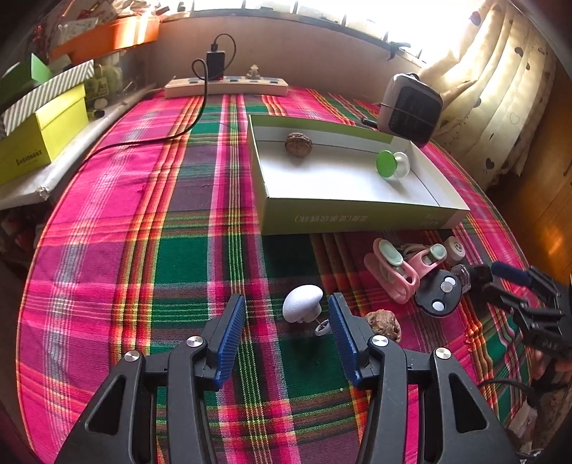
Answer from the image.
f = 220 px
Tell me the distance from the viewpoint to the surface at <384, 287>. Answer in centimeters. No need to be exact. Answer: ~15 cm
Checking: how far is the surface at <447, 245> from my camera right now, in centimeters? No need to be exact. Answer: ~18 cm
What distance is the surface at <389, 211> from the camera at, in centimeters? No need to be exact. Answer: ~16 cm
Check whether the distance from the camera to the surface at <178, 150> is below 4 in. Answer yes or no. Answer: no
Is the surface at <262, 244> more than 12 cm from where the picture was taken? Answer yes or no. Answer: yes
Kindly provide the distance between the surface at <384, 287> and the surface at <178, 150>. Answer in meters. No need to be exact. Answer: ~0.24 m
